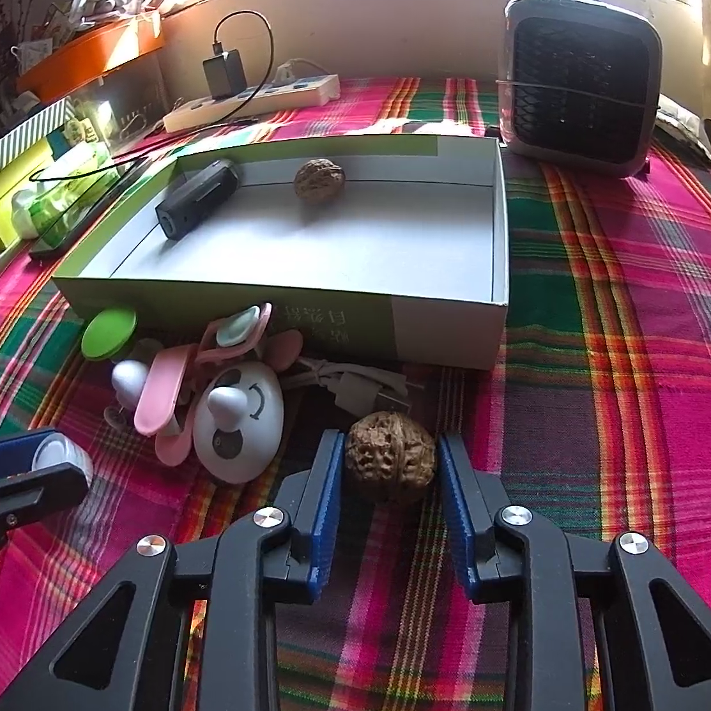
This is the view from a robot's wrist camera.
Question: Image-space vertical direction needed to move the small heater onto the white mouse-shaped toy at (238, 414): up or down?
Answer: down

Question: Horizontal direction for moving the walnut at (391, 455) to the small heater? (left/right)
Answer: right

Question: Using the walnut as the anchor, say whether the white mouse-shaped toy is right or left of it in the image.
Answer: left

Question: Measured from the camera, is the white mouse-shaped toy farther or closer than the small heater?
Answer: closer

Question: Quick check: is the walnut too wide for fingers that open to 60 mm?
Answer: no

